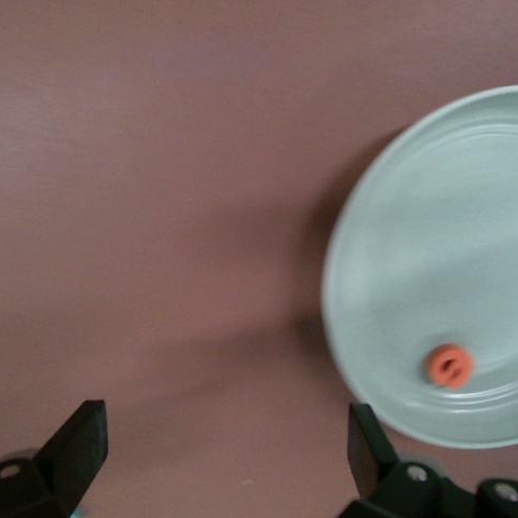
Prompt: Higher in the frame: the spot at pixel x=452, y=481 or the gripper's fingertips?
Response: the gripper's fingertips

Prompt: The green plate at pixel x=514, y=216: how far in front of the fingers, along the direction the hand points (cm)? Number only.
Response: 8.2

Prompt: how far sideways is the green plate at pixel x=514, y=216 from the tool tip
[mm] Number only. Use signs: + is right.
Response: +158

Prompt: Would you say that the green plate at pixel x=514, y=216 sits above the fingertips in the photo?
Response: yes

